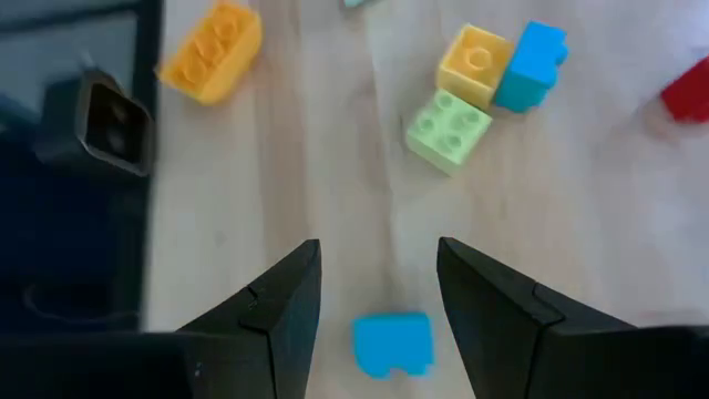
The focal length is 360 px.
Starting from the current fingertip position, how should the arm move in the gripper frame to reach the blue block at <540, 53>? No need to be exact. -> Right 8 cm, then up 6 cm, then forward 9 cm
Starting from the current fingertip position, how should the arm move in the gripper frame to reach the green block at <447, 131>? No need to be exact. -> Right 4 cm, then up 2 cm, then forward 9 cm
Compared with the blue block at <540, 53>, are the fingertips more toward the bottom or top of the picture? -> Bottom
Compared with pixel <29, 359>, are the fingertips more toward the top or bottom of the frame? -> Top
